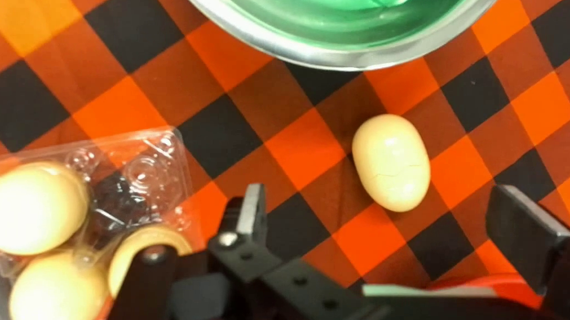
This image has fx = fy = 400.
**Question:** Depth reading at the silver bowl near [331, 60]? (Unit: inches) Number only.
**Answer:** 7.4

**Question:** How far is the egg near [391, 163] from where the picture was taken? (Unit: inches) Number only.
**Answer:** 9.2

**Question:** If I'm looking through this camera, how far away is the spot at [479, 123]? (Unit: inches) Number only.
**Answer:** 11.2

